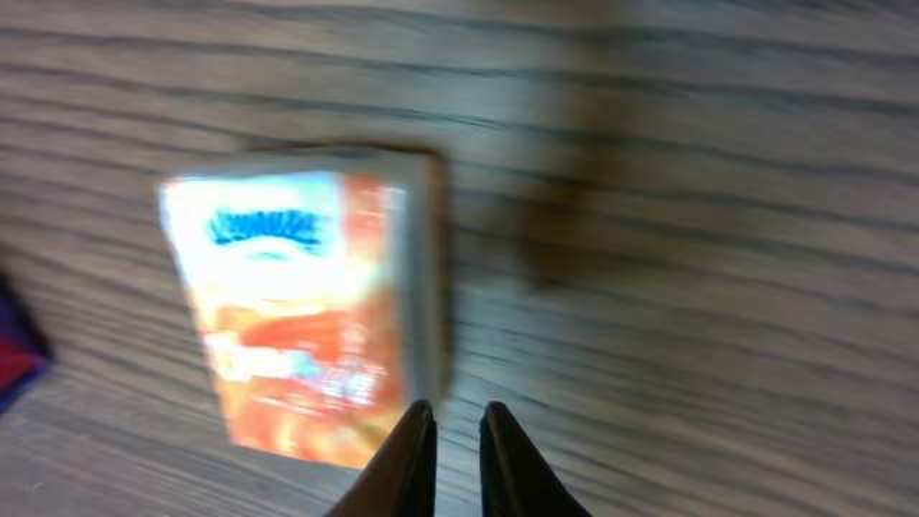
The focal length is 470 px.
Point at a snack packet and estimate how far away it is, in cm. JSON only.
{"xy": [297, 227], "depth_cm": 9.3}
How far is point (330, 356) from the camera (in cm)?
10.4
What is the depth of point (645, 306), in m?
0.11
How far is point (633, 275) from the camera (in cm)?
10.8
